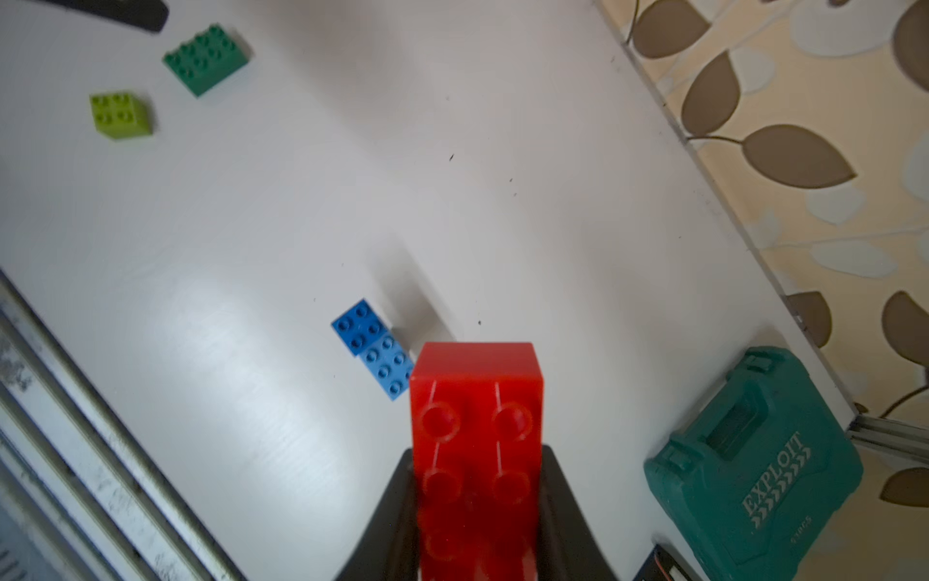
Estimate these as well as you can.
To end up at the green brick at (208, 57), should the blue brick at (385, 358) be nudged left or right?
Left.

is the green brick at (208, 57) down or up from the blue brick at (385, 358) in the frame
Up.

